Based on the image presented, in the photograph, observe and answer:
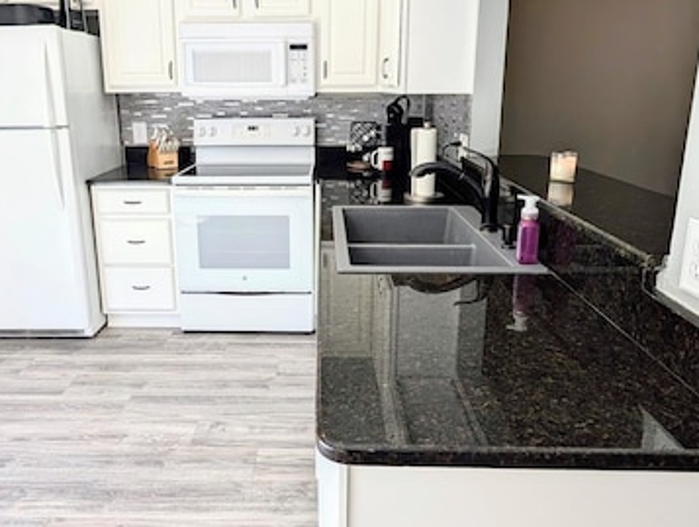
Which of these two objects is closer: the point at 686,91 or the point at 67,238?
the point at 686,91

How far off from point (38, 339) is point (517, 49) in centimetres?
297

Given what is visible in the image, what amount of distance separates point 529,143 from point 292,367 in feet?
5.27

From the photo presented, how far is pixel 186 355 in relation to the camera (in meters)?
2.91

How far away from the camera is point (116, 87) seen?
120 inches

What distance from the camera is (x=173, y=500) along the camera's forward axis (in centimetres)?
192

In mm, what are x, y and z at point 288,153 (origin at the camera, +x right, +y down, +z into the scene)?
(-385, -684, 3372)

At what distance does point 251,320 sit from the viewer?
10.2 ft

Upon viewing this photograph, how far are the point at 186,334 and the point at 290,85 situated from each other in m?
1.52

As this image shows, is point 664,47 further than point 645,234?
Yes

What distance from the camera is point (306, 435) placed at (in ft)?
7.48

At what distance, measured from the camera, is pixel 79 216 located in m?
2.85

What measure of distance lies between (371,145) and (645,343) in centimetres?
246

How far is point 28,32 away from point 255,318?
1836mm

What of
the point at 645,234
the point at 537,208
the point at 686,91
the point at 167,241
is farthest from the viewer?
the point at 167,241

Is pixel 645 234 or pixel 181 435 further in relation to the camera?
pixel 181 435

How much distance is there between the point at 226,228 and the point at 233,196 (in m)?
0.18

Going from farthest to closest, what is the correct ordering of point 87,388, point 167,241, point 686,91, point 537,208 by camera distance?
point 167,241, point 87,388, point 686,91, point 537,208

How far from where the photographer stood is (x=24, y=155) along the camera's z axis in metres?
2.63

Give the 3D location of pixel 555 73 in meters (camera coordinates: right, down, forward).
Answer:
(0.96, -0.90, 2.65)

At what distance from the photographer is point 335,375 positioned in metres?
1.01

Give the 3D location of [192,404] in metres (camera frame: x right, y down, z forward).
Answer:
(-0.70, 0.61, 2.47)

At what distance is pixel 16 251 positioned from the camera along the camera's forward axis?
111 inches
